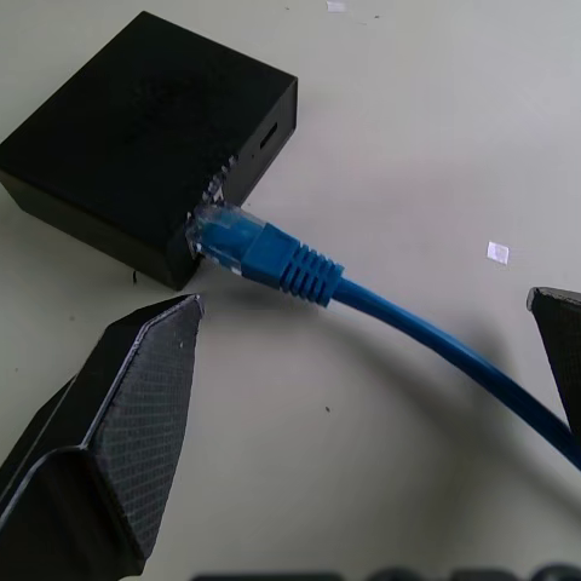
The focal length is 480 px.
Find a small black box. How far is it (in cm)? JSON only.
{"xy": [171, 118], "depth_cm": 11.1}
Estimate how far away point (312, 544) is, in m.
0.092
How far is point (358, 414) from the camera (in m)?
0.104
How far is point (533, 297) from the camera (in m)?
0.094
